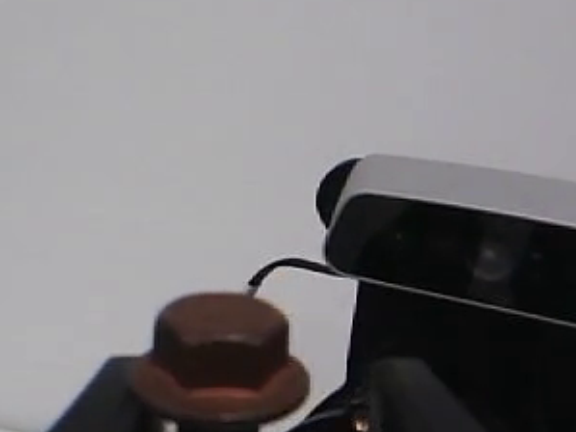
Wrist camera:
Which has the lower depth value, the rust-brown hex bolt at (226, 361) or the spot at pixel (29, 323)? The rust-brown hex bolt at (226, 361)
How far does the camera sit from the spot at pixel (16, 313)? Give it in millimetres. 640 millimetres
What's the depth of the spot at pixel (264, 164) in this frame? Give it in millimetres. 578 millimetres
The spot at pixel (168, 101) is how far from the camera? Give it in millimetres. 572 millimetres
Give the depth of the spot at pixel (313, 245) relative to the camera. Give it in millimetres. 593 millimetres
